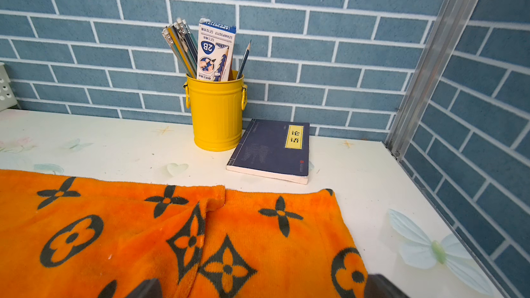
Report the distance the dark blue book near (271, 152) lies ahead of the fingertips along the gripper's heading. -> About 291 millimeters.
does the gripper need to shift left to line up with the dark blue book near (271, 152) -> No.
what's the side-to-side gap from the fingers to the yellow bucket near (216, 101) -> Left 68 millimeters.
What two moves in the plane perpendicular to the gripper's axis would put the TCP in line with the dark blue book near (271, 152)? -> Right 26 millimeters, down 71 millimeters.
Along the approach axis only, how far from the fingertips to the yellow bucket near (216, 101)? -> About 294 millimeters.
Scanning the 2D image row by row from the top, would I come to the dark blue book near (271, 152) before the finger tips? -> Yes.
